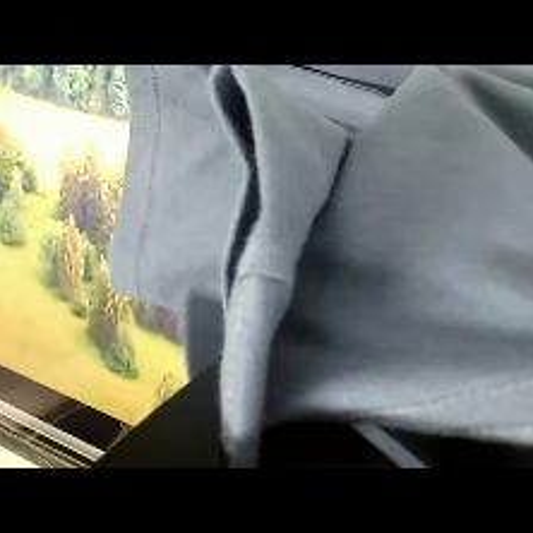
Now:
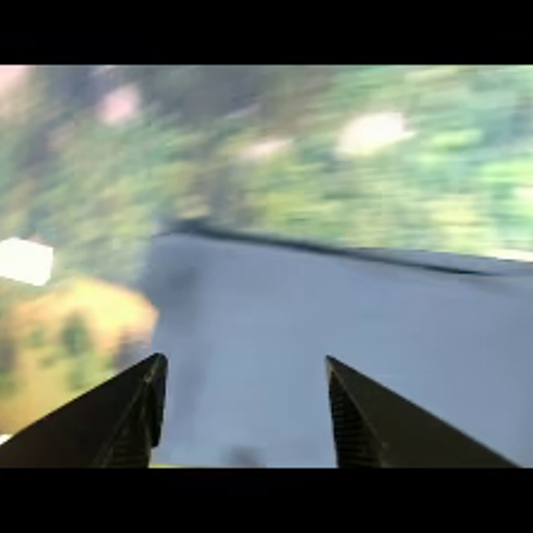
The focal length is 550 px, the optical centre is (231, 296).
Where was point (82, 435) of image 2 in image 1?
on the gripper
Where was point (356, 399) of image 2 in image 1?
on the gripper
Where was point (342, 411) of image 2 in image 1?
on the gripper
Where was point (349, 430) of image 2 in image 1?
on the gripper
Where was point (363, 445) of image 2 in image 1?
on the gripper
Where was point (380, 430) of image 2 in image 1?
on the gripper
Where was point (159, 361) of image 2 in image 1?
on the gripper
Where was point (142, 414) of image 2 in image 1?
on the gripper
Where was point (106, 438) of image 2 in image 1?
on the gripper
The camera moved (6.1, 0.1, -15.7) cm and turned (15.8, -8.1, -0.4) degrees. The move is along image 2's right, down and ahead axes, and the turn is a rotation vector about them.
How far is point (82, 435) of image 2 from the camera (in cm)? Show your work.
Same point in image 1: it moves with the camera, so can't triangulate
Depth by eye: about 11.0 cm
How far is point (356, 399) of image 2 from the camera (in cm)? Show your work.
Same point in image 1: it moves with the camera, so can't triangulate
Depth by eye: about 13.3 cm
